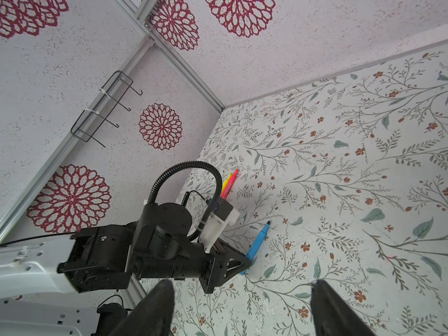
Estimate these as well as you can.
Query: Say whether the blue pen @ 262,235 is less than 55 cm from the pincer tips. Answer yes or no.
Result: yes
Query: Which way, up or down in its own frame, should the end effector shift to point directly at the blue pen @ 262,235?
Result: down
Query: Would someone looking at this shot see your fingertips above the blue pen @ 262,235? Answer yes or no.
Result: no
